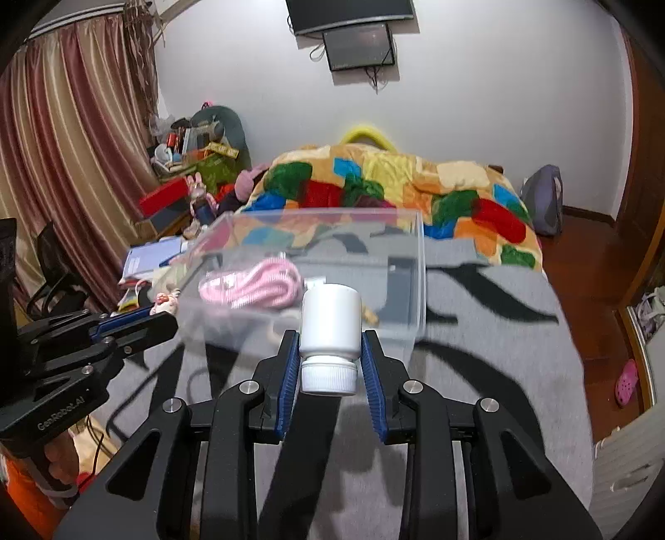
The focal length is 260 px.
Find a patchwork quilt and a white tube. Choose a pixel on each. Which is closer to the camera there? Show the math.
Patchwork quilt: at (462, 199), depth ≈ 62.2 cm
White tube: at (331, 323), depth ≈ 10.7 cm
Comparison: 10.7 < 62.2
Closer to the camera: white tube
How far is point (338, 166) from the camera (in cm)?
77.1
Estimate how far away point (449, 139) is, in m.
1.34
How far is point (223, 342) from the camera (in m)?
0.24
